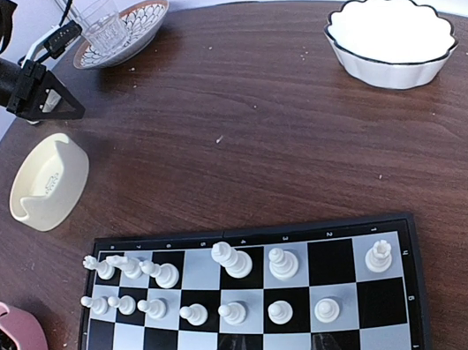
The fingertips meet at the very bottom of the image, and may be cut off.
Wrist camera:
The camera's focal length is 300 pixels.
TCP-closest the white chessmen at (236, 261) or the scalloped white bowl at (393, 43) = The white chessmen
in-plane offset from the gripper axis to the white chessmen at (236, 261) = Left 2.5 cm / down 3.0 cm
